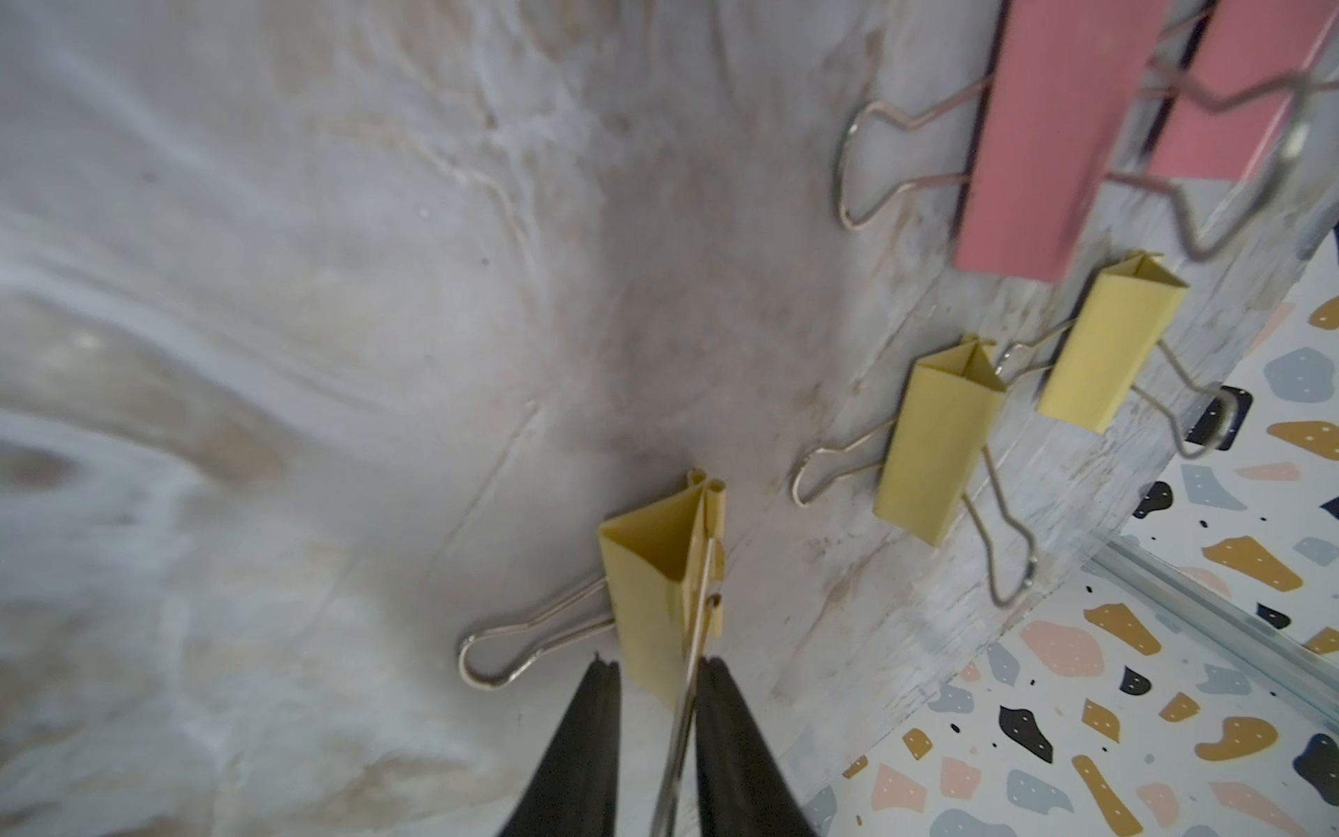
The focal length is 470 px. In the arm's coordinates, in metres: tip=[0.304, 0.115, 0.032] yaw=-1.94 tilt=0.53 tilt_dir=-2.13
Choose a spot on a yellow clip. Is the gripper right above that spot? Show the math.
Yellow clip: at (653, 586)
Where the gripper would land: (633, 628)
Offset right in the picture ≈ 0.002 m
Offset up in the picture ≈ 0.018 m
Picture right, in the arm's axes = (cos(yaw), sin(yaw)) = (cos(-1.94), sin(-1.94)) = (-0.361, -0.933)
Picture up, in the arm's axes = (-sin(yaw), cos(yaw)) = (0.933, -0.361)
Move = offset right · picture right + offset up · picture up = 0.002 · (-0.361, -0.933) + 0.018 · (0.933, -0.361) = (0.016, -0.008) m
Target = tip + move = (0.304, 0.115) + (0.016, -0.008) = (0.320, 0.107) m
Length of the move = √(0.016² + (-0.008)²) = 0.018 m
Lined up (within 0.02 m)? 0.018 < 0.02, so yes
